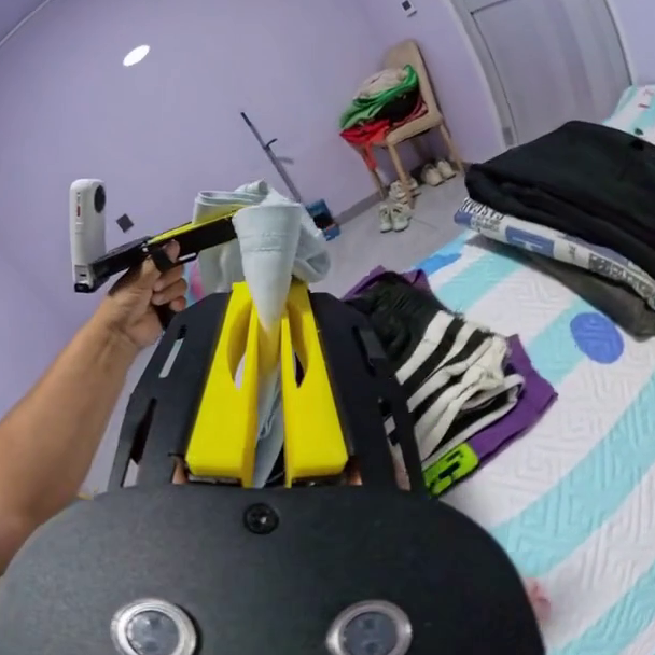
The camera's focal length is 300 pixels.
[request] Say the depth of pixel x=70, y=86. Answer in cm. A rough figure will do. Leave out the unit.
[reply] 112
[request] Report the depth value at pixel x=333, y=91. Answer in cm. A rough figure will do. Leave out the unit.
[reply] 169
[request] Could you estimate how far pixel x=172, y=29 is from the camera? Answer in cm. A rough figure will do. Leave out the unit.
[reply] 118
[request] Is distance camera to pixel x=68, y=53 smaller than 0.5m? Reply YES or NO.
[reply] NO
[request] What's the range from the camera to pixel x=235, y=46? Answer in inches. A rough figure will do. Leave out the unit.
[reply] 54
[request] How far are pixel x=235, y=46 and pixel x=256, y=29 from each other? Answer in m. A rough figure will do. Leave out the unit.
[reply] 0.20
